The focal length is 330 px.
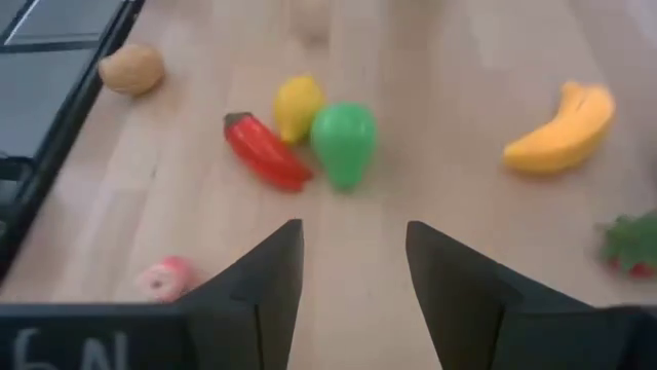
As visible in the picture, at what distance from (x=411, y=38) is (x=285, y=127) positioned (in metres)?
0.168

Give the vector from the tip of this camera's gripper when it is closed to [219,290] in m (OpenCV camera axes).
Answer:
(-0.031, 0.001, -0.047)

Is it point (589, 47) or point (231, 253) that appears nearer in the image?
point (231, 253)

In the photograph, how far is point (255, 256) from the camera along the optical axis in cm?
7.7

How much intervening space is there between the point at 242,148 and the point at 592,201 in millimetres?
260

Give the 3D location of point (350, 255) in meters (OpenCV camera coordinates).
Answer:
(0.016, 0.050, 0.232)

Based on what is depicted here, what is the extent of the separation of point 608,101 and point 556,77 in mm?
58

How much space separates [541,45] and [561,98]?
64 millimetres

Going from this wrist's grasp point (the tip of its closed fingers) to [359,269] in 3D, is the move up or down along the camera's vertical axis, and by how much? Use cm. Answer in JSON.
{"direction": "down", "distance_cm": 4.0}

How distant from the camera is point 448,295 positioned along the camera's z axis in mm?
79

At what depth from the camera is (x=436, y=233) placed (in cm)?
9.3

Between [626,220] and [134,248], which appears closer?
[626,220]

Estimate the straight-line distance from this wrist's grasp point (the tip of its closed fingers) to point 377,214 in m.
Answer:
0.138

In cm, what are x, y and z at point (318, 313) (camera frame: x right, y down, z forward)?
(-0.6, 8.4, 21.4)

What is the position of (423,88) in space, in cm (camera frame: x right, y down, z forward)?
(8.5, -8.4, 29.6)

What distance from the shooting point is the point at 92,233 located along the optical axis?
259 mm

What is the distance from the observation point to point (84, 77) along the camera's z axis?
1.133ft

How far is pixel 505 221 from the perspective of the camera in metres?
0.235

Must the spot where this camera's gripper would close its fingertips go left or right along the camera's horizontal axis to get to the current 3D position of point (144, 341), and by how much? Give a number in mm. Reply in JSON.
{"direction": "left", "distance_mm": 29}

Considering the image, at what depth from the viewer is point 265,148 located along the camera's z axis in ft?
0.838

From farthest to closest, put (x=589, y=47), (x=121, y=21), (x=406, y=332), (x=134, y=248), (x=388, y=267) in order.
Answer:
(x=121, y=21) → (x=589, y=47) → (x=134, y=248) → (x=388, y=267) → (x=406, y=332)

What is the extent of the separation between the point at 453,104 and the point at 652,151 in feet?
0.484

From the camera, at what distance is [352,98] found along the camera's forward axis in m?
0.300

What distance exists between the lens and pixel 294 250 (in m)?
0.084

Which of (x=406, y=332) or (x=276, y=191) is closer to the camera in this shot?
(x=406, y=332)

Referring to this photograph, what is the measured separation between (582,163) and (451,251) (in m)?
0.234

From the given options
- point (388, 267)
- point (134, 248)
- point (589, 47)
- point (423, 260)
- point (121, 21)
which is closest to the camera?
point (423, 260)
